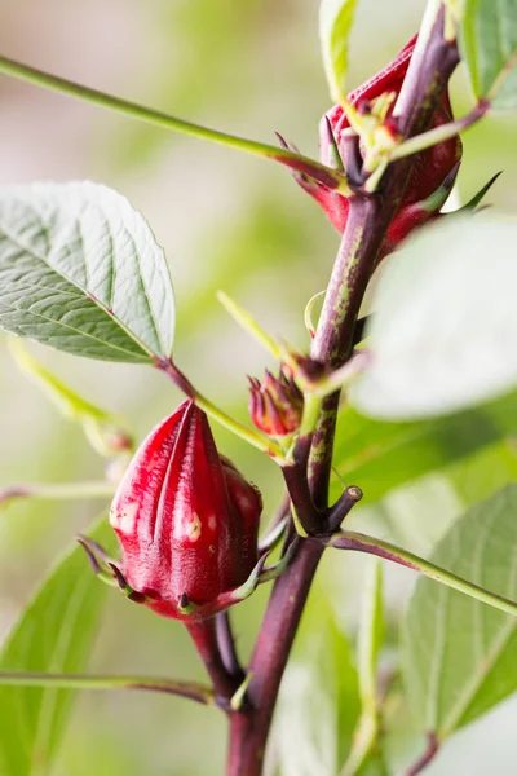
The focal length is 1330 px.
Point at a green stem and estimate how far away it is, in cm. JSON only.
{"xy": [220, 414], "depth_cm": 25.8}
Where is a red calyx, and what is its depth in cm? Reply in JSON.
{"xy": [425, 161], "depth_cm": 26.6}
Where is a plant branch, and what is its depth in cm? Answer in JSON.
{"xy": [331, 356], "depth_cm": 26.0}
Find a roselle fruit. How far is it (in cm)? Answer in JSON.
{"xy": [185, 521], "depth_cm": 26.6}
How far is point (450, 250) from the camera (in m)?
0.209
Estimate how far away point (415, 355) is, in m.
0.209
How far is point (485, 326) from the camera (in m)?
0.202
